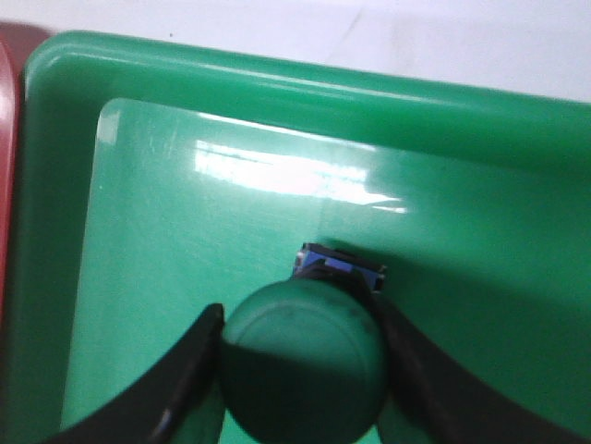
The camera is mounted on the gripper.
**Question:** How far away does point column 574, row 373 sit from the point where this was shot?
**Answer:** 0.156 m.

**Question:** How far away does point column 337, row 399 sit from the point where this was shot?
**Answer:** 0.098 m.

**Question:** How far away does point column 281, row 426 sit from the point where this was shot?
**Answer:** 0.101 m.

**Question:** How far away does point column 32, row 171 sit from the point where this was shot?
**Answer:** 0.181 m.

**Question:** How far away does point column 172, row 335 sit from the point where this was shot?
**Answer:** 0.197 m.

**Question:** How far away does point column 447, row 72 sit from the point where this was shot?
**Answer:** 0.160 m.

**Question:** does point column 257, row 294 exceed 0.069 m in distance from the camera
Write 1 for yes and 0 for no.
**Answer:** 1

